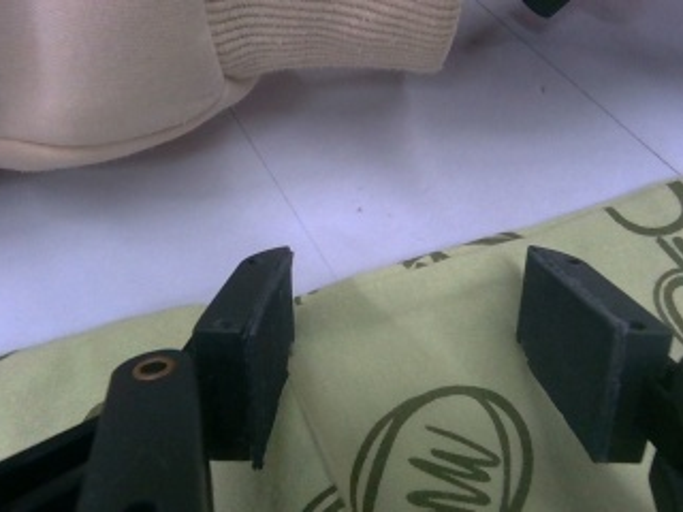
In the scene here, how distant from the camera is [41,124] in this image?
0.115 m

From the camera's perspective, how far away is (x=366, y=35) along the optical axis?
108 millimetres

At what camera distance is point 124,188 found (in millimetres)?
151

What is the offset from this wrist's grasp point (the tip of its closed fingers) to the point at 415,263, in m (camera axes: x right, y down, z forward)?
(0.005, -0.004, 0.009)

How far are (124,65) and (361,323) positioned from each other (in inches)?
3.22

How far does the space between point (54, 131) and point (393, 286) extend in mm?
92

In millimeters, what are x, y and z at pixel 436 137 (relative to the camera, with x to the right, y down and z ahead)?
(28, -35, 137)

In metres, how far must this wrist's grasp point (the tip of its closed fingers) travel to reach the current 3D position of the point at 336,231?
0.028

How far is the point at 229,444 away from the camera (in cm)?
7.3

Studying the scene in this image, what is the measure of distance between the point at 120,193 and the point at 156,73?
0.054 meters

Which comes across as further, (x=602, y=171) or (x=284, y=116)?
(x=284, y=116)

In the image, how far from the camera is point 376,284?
0.120 m

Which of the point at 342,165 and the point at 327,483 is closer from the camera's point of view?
the point at 327,483

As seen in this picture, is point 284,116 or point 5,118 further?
point 284,116

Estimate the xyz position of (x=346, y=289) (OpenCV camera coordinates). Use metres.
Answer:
(0.002, 0.009, 0.121)

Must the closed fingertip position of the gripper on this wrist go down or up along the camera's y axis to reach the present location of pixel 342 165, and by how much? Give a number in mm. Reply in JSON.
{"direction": "up", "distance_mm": 34}

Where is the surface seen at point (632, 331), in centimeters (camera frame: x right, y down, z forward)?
(4.1, 1.1, 6.3)

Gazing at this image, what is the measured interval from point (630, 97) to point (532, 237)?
0.056 meters

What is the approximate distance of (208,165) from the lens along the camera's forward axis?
149mm

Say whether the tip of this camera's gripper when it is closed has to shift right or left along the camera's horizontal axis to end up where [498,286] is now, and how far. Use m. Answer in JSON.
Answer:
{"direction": "right", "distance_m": 0.025}

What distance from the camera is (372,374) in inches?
4.36

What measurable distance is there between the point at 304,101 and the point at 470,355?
0.097 meters

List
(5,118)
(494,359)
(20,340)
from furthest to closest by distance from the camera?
(20,340), (5,118), (494,359)

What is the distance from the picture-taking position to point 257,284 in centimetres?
8.3

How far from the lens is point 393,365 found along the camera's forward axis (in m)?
0.110

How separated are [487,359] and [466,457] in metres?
0.024

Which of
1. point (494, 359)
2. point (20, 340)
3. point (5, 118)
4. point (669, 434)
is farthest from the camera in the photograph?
point (20, 340)
